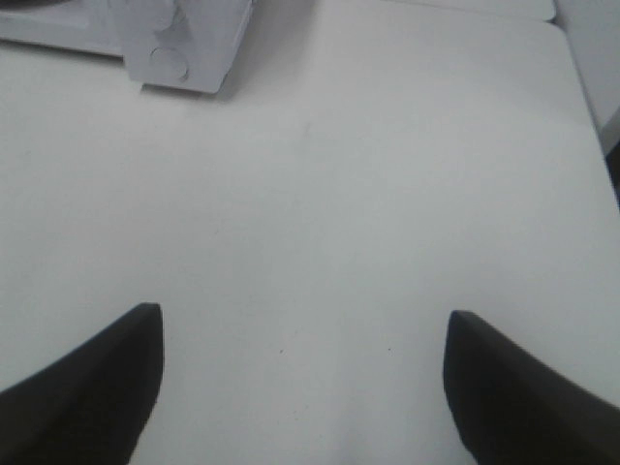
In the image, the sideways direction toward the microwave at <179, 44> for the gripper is left.
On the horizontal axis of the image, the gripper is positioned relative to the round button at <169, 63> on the right.
